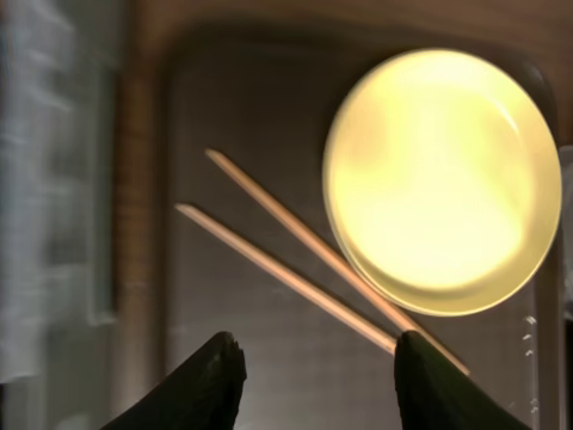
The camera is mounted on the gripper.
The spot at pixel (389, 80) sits 11 in from the camera.
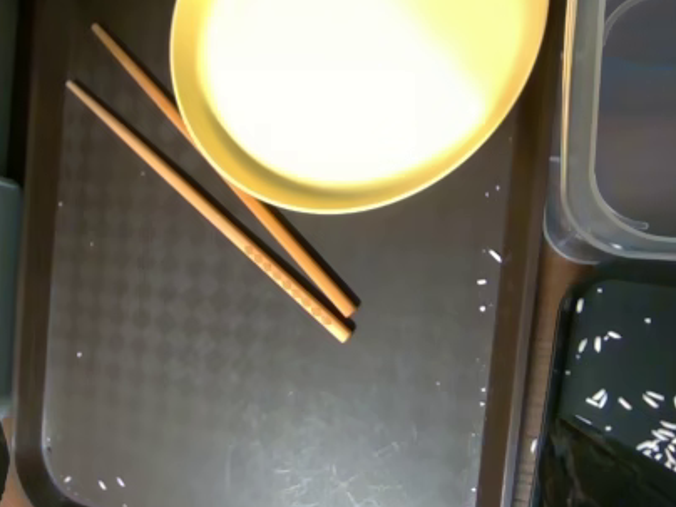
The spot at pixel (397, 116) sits 11 in from the camera.
